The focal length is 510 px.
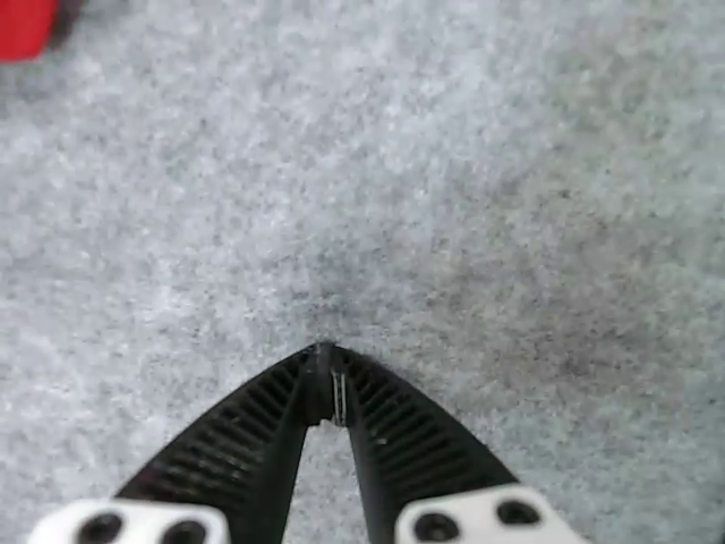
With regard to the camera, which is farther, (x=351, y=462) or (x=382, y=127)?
(x=351, y=462)

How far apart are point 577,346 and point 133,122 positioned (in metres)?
0.106

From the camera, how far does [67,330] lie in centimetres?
11.8

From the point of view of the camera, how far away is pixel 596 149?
10.4cm

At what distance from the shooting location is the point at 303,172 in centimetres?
10.7

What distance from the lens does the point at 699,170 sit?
0.104 meters

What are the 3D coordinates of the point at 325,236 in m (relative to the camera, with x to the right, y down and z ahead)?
(-0.005, -0.006, 0.110)

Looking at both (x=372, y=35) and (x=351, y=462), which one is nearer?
(x=372, y=35)

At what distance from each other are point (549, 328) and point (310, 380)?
0.054m

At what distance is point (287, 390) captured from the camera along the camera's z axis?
0.356 feet

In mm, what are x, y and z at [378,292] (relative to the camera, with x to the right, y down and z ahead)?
(6, 6, 113)

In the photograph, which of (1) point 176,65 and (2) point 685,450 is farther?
(2) point 685,450

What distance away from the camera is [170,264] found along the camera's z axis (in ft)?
0.370

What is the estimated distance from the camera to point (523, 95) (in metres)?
0.101

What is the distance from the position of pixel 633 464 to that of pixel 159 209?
12.4 cm

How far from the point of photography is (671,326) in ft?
0.373

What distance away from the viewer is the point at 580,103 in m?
0.101

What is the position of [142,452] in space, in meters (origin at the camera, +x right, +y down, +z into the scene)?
(-0.051, 0.046, 0.127)
